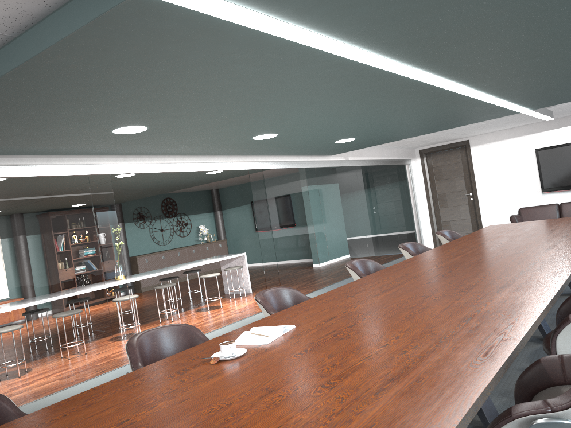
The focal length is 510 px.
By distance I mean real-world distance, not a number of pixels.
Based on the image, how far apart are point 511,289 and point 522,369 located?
3.73ft

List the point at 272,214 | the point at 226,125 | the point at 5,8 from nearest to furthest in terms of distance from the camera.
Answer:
the point at 5,8 → the point at 226,125 → the point at 272,214

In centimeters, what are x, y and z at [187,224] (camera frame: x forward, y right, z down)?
(1329, -255, 28)

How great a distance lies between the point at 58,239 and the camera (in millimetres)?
4340

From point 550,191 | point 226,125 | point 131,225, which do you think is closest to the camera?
point 226,125

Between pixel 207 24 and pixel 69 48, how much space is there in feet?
1.84

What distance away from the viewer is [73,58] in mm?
2136

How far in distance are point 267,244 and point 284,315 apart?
3.84 metres

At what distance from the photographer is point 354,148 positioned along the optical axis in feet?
24.1

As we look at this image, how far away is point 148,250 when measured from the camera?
1221 cm

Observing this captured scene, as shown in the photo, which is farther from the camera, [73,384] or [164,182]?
[164,182]

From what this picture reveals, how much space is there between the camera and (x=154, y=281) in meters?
11.7

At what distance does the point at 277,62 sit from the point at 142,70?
68 cm

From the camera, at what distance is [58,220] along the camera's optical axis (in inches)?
172

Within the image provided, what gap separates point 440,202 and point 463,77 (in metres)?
7.14

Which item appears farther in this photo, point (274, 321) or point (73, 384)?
point (73, 384)

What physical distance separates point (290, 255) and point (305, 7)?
5142mm

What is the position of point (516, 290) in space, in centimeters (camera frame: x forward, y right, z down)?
(250, 113, 37)

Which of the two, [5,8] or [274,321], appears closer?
[5,8]

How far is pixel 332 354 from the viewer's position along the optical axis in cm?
189

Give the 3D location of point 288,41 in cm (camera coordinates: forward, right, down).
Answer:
(234, 1, -79)

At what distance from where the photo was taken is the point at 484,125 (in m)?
8.38

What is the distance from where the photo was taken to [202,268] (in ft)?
42.6
